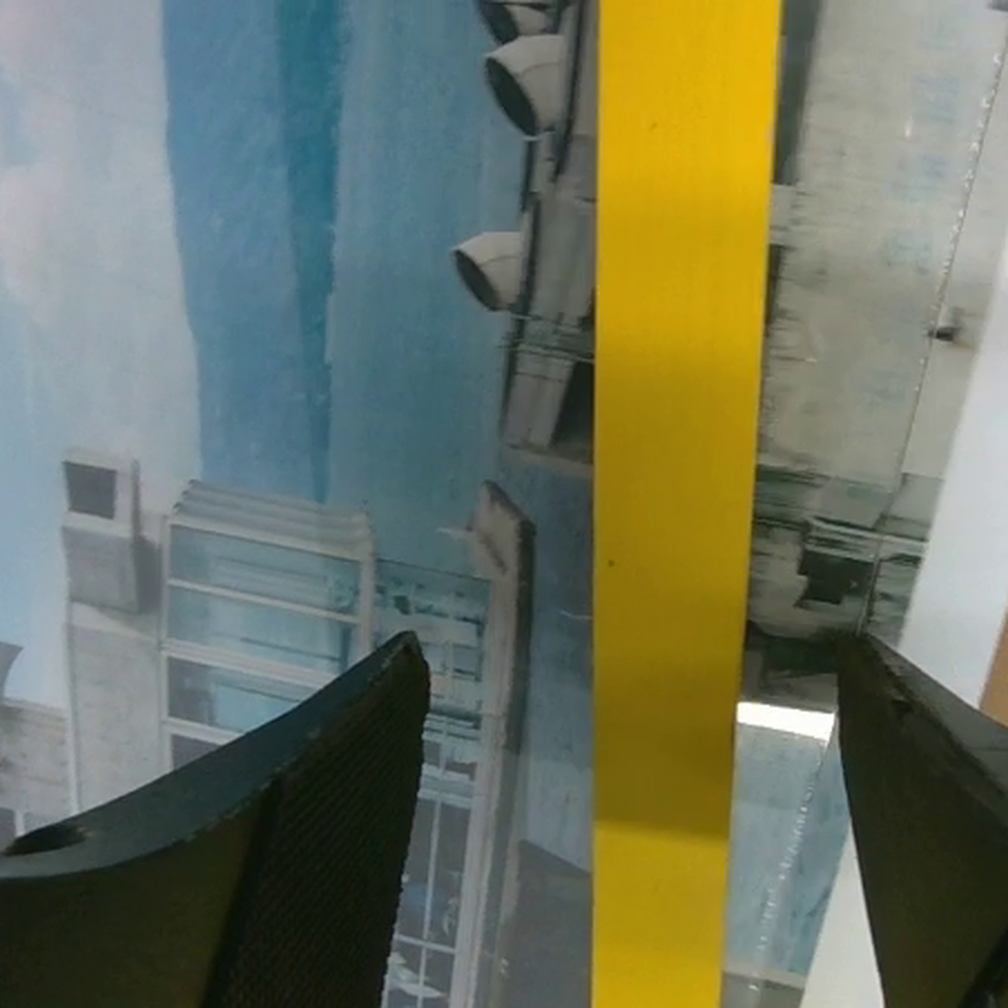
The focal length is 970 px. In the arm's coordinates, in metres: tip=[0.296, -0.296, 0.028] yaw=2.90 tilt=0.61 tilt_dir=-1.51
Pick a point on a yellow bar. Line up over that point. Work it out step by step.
Yellow bar: pixel (685, 54)
Where the gripper would land: (634, 660)
Gap right in the picture: about 0.010 m
Gap up in the picture: about 0.081 m
Picture right, in the arm's axes = (cos(yaw), sin(yaw)) = (cos(2.90), sin(2.90)) = (-0.971, 0.239)
Picture up, in the arm's axes = (-sin(yaw), cos(yaw)) = (-0.239, -0.971)
Move = gap right * picture right + gap up * picture up = 0.010 * (-0.971, 0.239) + 0.081 * (-0.239, -0.971) = (-0.029, -0.076) m
New position = tip + move = (0.296, -0.296) + (-0.029, -0.076) = (0.267, -0.372) m
Distance to move = sqrt((-0.029)^2 + (-0.076)^2) = 0.081 m
Lined up already (within 0.02 m)? 0.081 >= 0.02, so no
